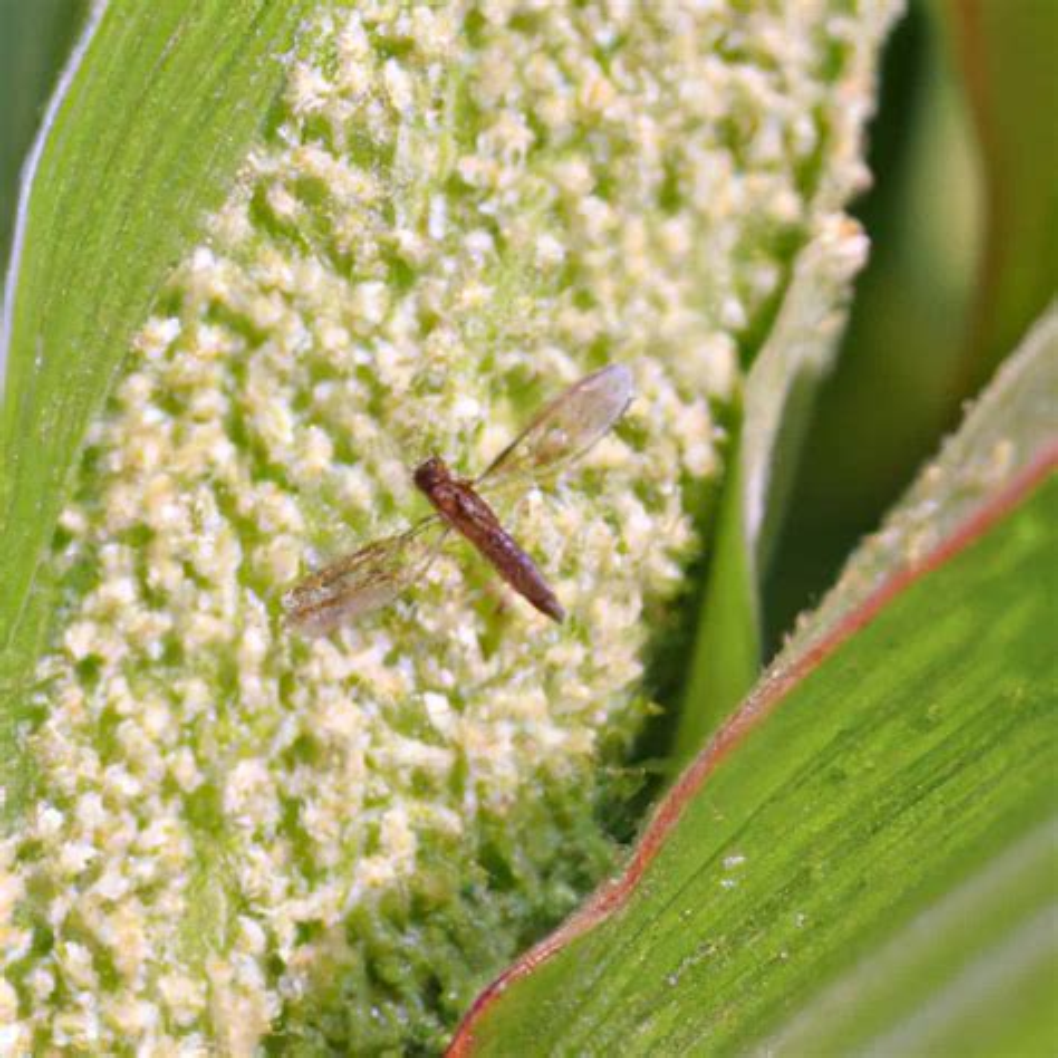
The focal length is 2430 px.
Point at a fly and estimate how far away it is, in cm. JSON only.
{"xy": [467, 512], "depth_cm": 7.2}
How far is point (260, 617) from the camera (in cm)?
7.1
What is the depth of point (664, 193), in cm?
7.7
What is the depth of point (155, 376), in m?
0.070
